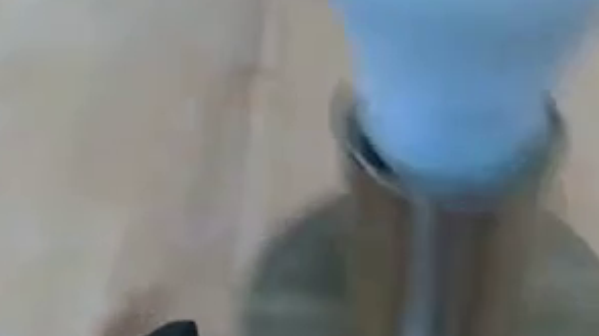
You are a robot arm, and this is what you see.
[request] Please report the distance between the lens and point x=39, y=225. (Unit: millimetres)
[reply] 232
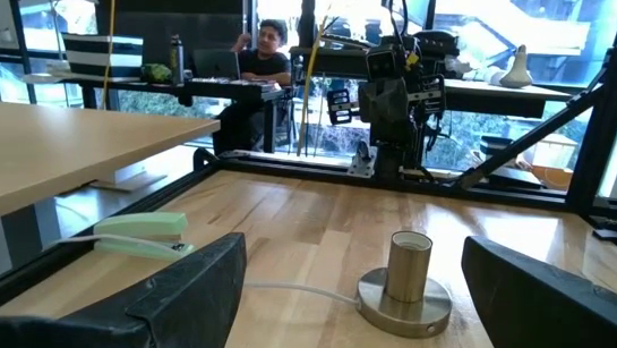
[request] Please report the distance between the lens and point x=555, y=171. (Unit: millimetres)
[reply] 819
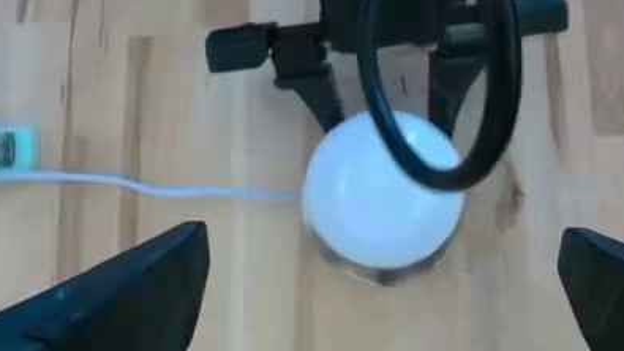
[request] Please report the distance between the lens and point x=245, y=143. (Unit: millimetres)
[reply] 345
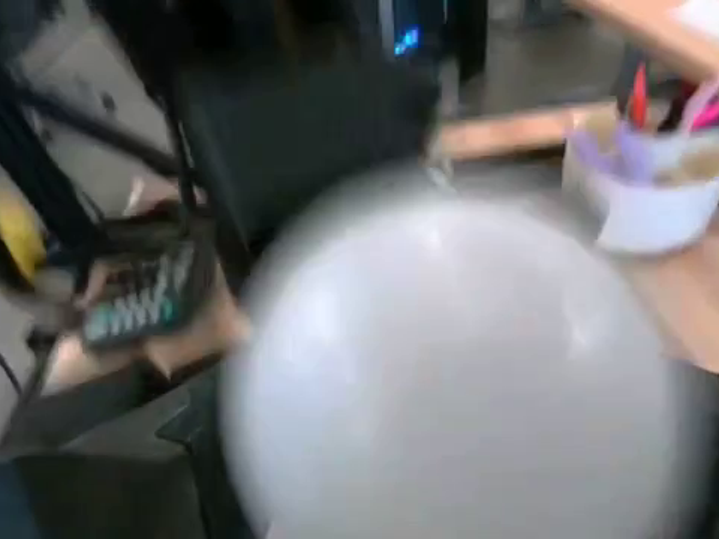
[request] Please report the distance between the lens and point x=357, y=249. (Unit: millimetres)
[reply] 66
